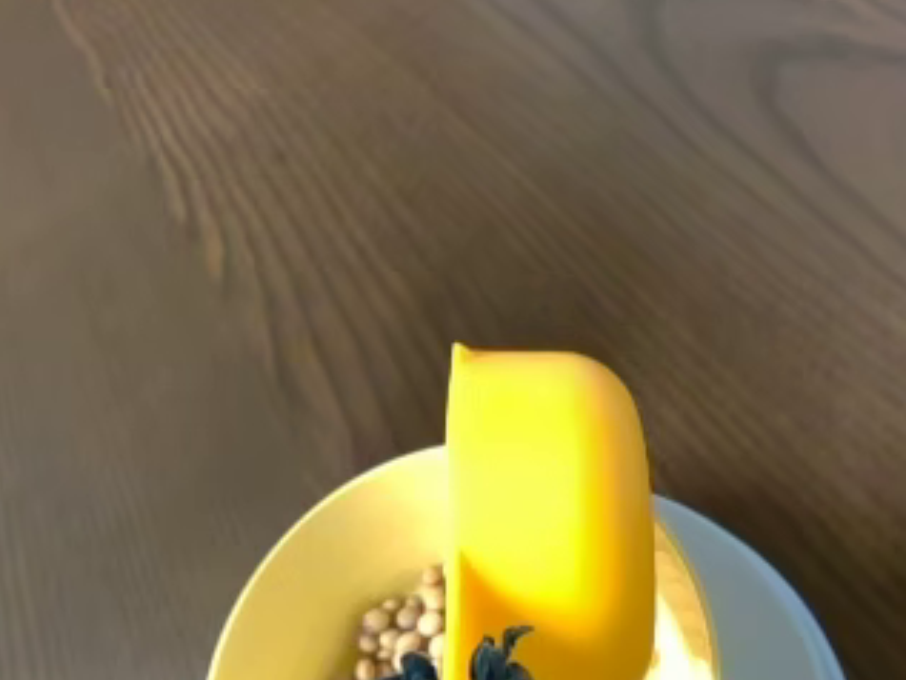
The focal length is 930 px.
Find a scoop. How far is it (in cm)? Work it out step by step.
Pixel: (547, 521)
Edge pixels: (452, 535), (653, 535)
Size in pixels = 653 - 452 = 201 px
Physical size ~ 3.0 cm
Distance = focal length * physical size / size in pixels = 930 * 3.0 / 201 = 13.9 cm
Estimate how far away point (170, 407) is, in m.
0.41
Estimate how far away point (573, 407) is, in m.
0.14
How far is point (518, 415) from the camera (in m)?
0.14
